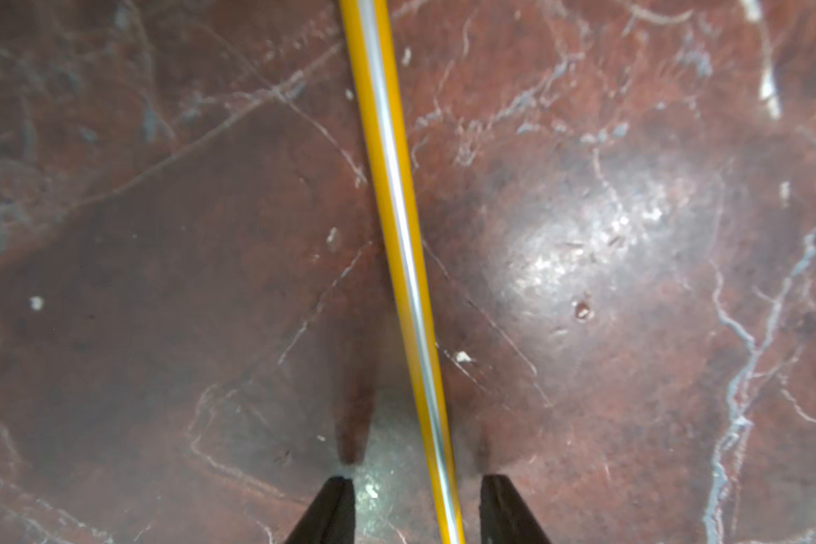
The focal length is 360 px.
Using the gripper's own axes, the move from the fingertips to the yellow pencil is 0.3 inches left, 3.5 inches up and 0.3 inches forward.
